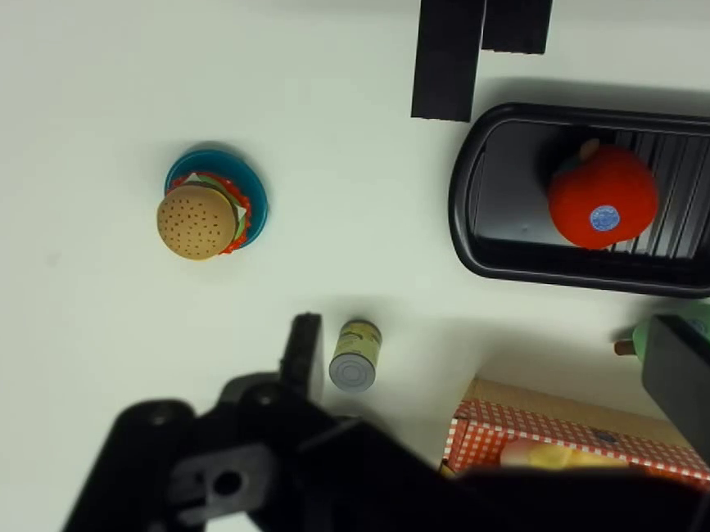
<question>what is distance of the surface at <51, 72> to the camera
I need it in centimeters. No need to be exact. Format: JSON</question>
<answer>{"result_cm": 54}</answer>
<question>What depth does the camera see the surface at <300, 157> at (centimeters)? No need to be exact. Format: JSON</question>
<answer>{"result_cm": 54}</answer>
<question>Estimate the true distance between the surface at <200, 331> and the surface at <51, 72>. I need it in centimeters. No need to be exact. Format: JSON</question>
<answer>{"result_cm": 28}</answer>
